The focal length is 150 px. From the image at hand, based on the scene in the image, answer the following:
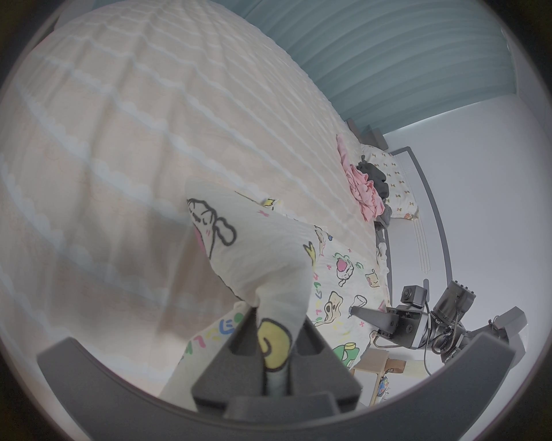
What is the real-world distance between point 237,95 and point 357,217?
54.7 centimetres

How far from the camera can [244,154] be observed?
21.2 cm

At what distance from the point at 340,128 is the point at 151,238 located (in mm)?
1028

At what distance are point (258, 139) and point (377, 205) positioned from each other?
0.62 meters

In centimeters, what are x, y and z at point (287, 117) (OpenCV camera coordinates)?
(3.1, -26.9, 33.9)

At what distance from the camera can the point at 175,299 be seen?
4.42 inches

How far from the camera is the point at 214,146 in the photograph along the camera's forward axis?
0.18m

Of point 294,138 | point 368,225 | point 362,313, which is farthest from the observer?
point 368,225

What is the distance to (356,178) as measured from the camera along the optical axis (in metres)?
0.58

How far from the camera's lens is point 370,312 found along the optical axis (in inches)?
6.12

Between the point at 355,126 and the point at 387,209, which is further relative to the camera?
the point at 355,126

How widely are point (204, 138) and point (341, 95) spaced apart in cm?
149.1

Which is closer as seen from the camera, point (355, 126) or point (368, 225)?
point (368, 225)

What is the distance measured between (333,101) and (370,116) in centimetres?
47.9

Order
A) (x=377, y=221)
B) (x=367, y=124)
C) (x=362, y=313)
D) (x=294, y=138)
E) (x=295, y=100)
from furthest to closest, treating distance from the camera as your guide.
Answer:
(x=367, y=124) > (x=377, y=221) > (x=295, y=100) > (x=294, y=138) > (x=362, y=313)

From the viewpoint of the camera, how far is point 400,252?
87.2 centimetres

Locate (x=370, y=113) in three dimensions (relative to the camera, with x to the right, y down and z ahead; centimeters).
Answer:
(98.9, -111.7, 116.9)

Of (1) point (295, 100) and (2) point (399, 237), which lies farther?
(2) point (399, 237)

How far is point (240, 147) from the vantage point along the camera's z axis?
0.21 m

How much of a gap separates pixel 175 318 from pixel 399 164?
5.540 feet

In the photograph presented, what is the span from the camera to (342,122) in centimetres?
93.3

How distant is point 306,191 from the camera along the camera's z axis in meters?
0.31

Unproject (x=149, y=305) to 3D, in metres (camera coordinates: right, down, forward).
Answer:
(-0.109, 0.073, 0.094)
